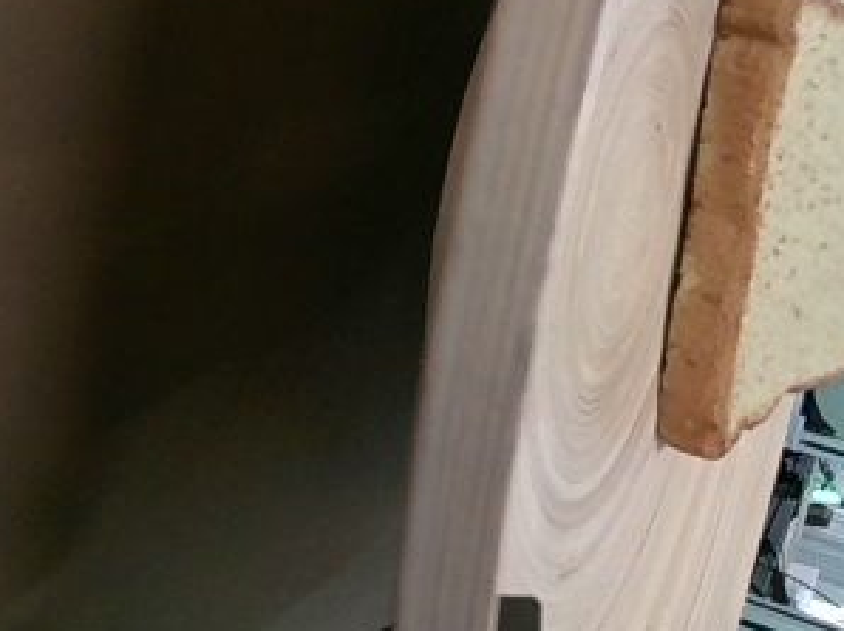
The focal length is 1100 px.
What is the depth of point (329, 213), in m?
0.167
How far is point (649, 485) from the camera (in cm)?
21.5
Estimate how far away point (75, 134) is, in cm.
11.2
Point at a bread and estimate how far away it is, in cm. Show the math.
Pixel: (822, 123)
Edge pixels: (771, 410), (842, 6)
Span in the image = sqrt((842 - 771)^2 + (410 - 6)^2) = 410 px
True span ≈ 8.3 cm
Distance from the camera = focal length * true span / span in the image = 1100 * 8.3 / 410 = 22.3 cm
